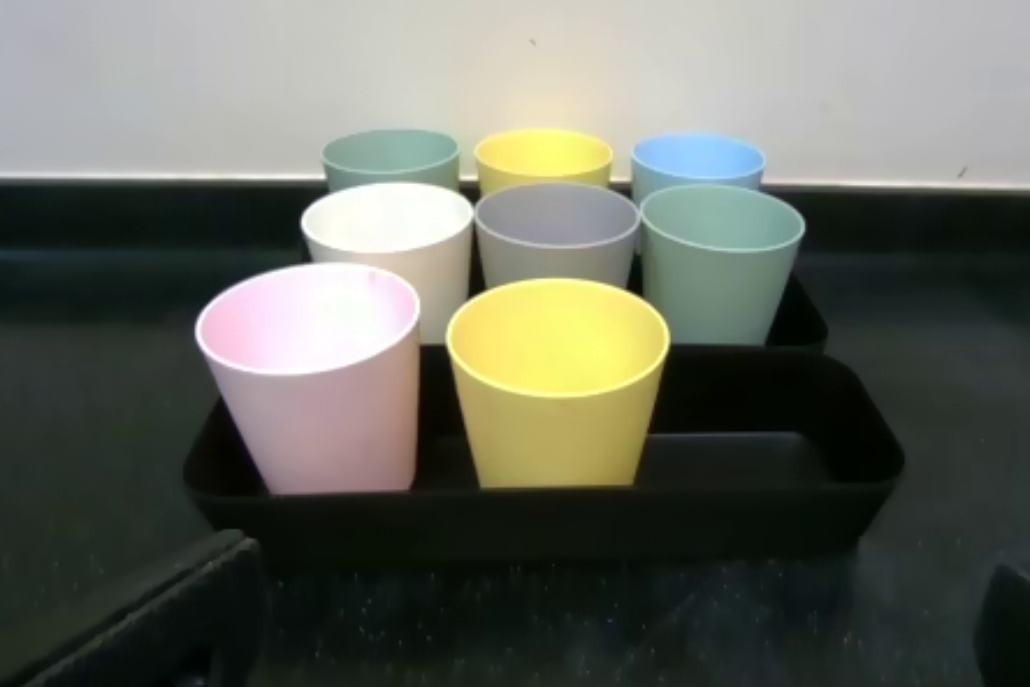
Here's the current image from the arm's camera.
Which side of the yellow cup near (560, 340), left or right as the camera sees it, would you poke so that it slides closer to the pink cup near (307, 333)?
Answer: Right
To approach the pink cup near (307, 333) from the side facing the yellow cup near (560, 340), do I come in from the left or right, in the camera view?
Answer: Right
